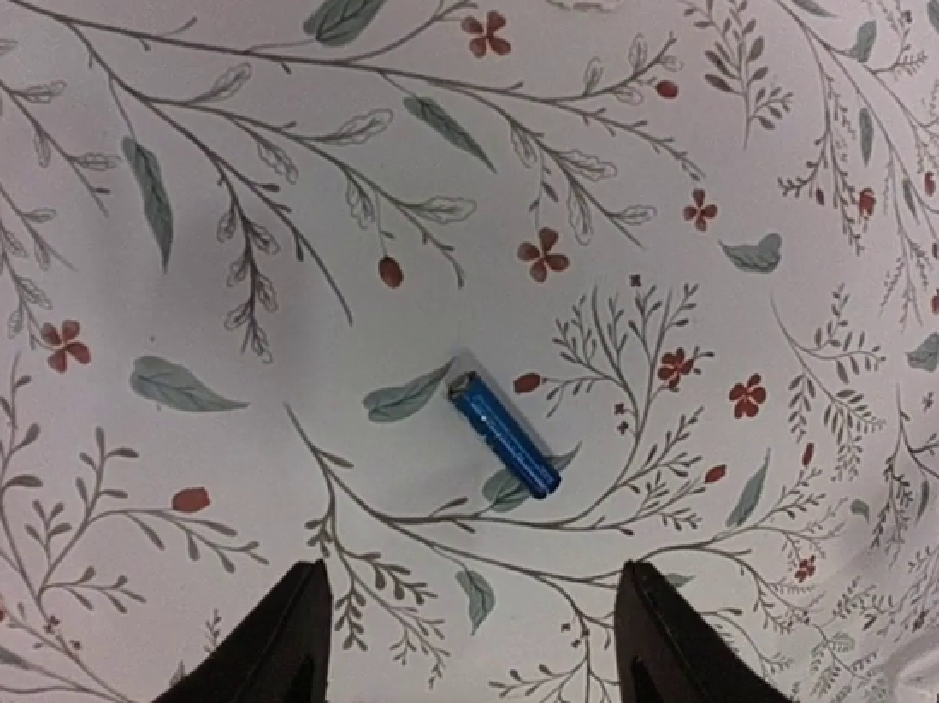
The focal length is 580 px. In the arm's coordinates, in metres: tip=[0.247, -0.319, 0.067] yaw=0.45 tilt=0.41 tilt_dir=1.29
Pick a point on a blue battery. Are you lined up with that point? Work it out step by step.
Blue battery: pixel (501, 431)
Where the gripper would land: (406, 454)
Offset right in the image ≈ 0.026 m
Offset up in the image ≈ 0.008 m
Image right, in the arm's axes = (cos(yaw), sin(yaw)) = (cos(0.45), sin(0.45)) = (0.900, 0.435)
Image up, in the arm's axes = (-sin(yaw), cos(yaw)) = (-0.435, 0.900)
Move = offset right * image right + offset up * image up = 0.026 * (0.900, 0.435) + 0.008 * (-0.435, 0.900) = (0.020, 0.019) m
Goal = tip + move = (0.247, -0.319) + (0.020, 0.019) = (0.267, -0.300) m
Distance to move = sqrt(0.020^2 + 0.019^2) = 0.028 m
Lined up (within 0.02 m)? 0.028 >= 0.02, so no
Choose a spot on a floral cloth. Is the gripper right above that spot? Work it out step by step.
Floral cloth: pixel (274, 149)
Where the gripper would land: (406, 454)
Offset right in the image ≈ -0.032 m
Offset up in the image ≈ 0.082 m
Image right, in the arm's axes = (cos(yaw), sin(yaw)) = (cos(0.45), sin(0.45)) = (0.900, 0.435)
Image up, in the arm's axes = (-sin(yaw), cos(yaw)) = (-0.435, 0.900)
Move = offset right * image right + offset up * image up = -0.032 * (0.900, 0.435) + 0.082 * (-0.435, 0.900) = (-0.064, 0.060) m
Goal = tip + move = (0.247, -0.319) + (-0.064, 0.060) = (0.183, -0.259) m
Distance to move = sqrt((-0.064)^2 + 0.060^2) = 0.088 m
Lined up (within 0.02 m)? 0.088 >= 0.02, so no
